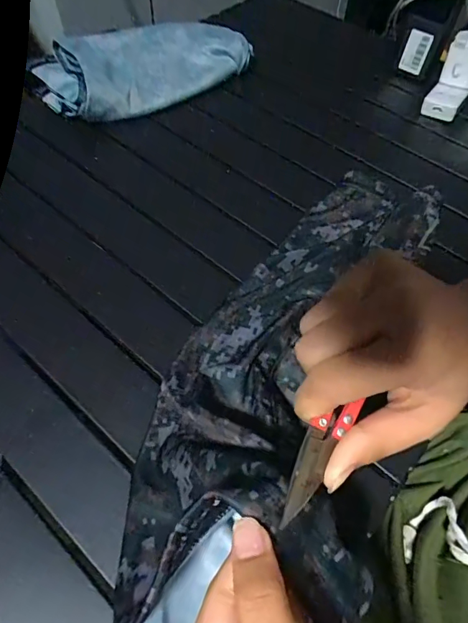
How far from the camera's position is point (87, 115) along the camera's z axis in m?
0.489

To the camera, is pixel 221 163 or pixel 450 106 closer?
pixel 221 163

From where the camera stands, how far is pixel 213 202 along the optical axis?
17.88 inches

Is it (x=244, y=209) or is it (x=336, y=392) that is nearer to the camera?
(x=336, y=392)

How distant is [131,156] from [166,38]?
193mm

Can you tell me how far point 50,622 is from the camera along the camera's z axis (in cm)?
25.3

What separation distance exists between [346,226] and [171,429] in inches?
10.20

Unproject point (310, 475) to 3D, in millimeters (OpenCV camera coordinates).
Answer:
(32, 69, 182)

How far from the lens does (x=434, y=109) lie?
544 millimetres

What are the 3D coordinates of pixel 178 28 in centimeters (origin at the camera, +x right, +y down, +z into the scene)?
(-7.3, -37.0, 56.2)

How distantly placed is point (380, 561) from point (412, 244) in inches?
11.37

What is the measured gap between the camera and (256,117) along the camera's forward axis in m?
0.544

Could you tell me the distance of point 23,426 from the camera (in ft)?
1.037

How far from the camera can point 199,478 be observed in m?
0.246

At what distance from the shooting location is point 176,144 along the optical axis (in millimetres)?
509

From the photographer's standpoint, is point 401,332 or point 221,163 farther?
point 221,163

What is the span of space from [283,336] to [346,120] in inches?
13.32

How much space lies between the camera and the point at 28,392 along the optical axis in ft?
1.075

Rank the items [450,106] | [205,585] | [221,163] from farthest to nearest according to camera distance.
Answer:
[450,106], [221,163], [205,585]

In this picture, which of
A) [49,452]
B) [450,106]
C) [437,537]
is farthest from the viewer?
[450,106]

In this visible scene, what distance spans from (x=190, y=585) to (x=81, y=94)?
494mm

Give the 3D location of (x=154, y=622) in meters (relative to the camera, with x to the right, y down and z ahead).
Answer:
(-0.044, 0.170, 0.236)

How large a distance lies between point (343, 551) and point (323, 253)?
261mm
